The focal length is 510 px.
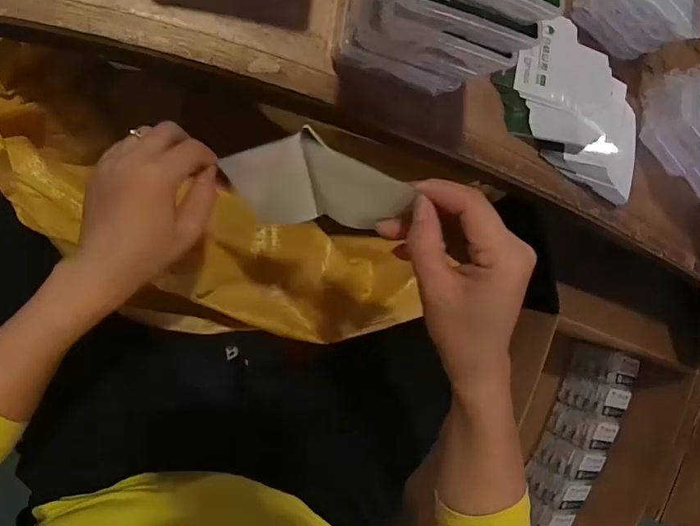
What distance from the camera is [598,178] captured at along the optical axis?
375 mm

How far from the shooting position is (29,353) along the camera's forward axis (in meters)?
0.239

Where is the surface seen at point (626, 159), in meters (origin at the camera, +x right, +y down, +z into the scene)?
(0.242, -0.081, 0.381)

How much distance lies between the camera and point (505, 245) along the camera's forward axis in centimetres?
24.3

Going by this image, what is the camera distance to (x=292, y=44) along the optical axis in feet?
0.959

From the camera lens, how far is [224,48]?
277 millimetres

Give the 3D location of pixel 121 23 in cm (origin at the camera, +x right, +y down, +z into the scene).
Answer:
(-12.7, -14.2, 25.0)

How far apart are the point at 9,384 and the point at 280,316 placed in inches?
9.86

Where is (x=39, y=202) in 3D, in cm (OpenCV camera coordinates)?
(-23.1, -4.6, 32.7)

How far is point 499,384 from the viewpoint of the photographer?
0.275m

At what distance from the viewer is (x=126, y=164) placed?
0.828 feet

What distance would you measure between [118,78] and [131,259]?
0.391 m

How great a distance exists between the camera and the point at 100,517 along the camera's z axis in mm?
327

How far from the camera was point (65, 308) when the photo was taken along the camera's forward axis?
24.7 centimetres
